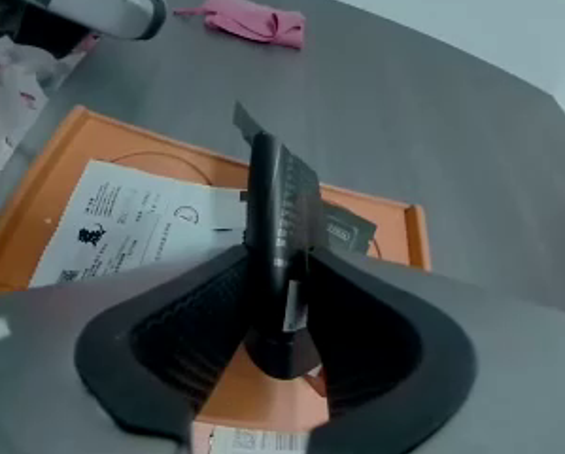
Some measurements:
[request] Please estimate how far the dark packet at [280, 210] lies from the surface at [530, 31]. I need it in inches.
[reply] 33.7
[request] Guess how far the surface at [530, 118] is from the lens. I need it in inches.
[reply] 20.0
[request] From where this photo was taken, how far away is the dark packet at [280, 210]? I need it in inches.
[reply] 4.3
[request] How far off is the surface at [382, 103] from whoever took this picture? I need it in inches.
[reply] 14.4
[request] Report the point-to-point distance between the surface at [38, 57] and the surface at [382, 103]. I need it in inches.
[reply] 19.7
